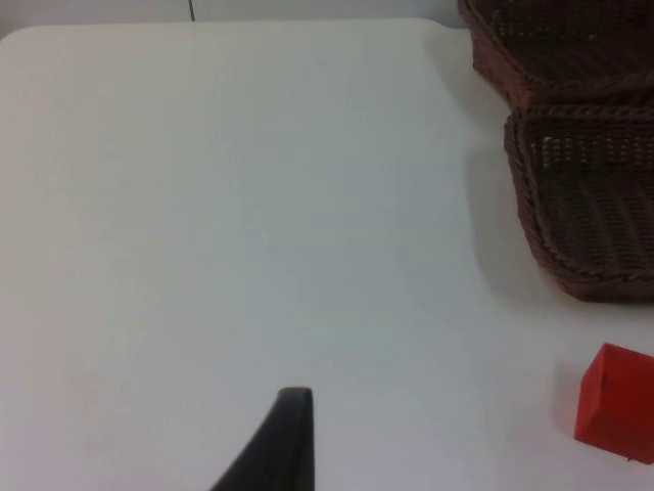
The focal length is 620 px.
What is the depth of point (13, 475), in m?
0.394
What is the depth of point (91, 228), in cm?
52.8
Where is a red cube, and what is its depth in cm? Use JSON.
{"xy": [616, 398], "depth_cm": 38.3}
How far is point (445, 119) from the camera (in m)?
0.630
